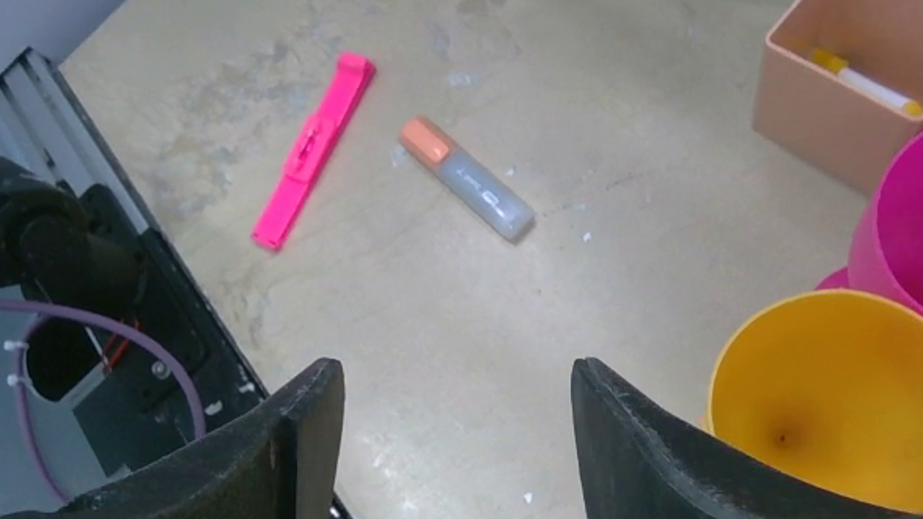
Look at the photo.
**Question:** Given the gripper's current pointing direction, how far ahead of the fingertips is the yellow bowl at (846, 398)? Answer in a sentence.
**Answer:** The forward offset of the yellow bowl from the gripper's fingertips along the tool axis is 6.3 cm.

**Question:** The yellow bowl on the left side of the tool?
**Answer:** no

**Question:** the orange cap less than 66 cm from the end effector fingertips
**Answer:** yes

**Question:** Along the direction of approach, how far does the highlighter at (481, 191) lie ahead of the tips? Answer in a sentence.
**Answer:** In the pointing direction, the distance still to close between the jaws and the highlighter at (481, 191) is 25.6 cm.

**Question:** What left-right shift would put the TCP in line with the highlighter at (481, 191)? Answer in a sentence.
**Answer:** The left-right offset of the highlighter at (481, 191) with respect to the end effector is 1.3 cm to the right.

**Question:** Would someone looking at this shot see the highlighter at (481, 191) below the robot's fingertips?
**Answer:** No.

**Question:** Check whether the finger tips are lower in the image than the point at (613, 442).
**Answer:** No.

